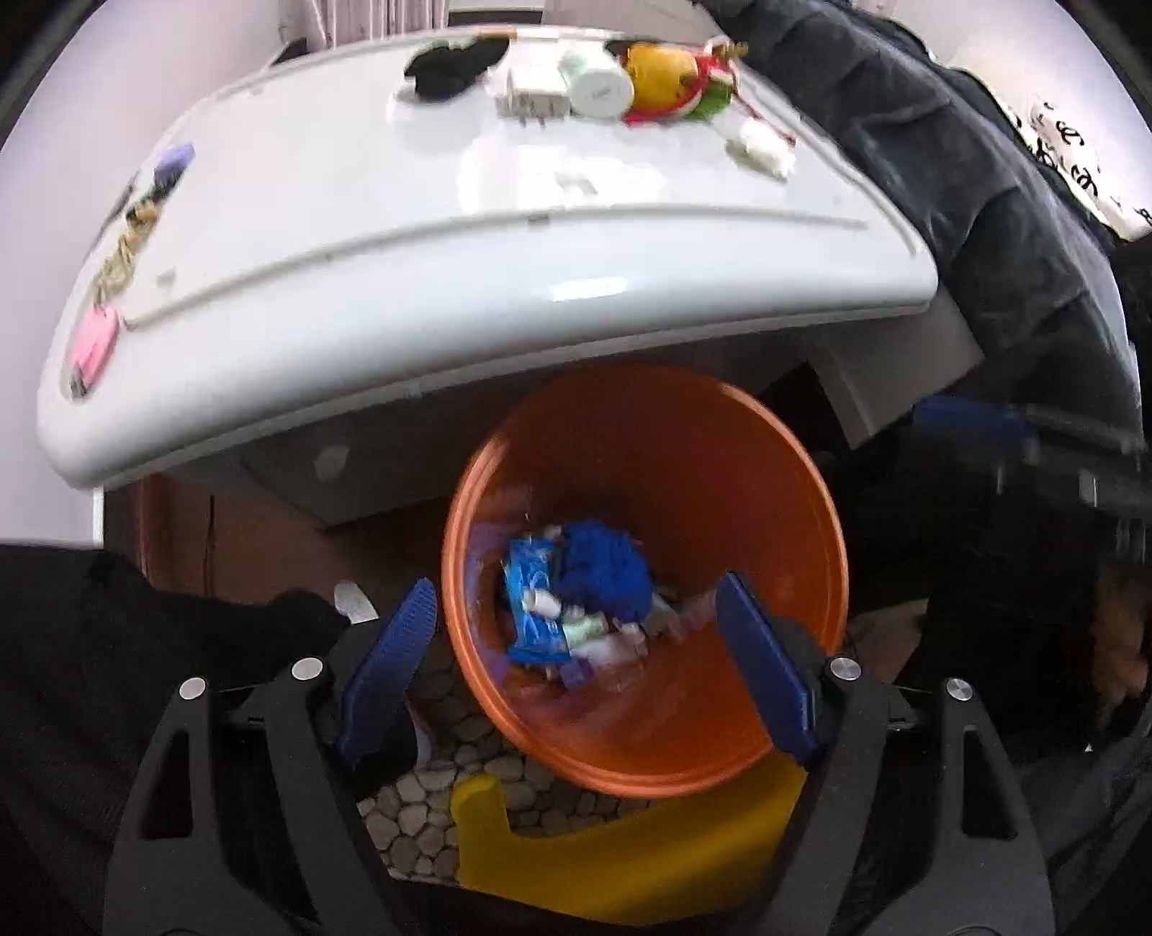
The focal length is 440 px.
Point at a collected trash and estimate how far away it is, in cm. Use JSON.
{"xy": [576, 597], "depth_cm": 38.7}
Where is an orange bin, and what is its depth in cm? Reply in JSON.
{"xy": [778, 474], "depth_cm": 26.7}
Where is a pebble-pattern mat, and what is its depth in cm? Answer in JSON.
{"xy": [425, 821], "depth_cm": 33.9}
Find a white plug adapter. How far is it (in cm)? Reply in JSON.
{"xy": [533, 90], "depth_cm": 20.5}
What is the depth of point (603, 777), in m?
0.173
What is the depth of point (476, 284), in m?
0.159
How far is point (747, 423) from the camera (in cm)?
26.3
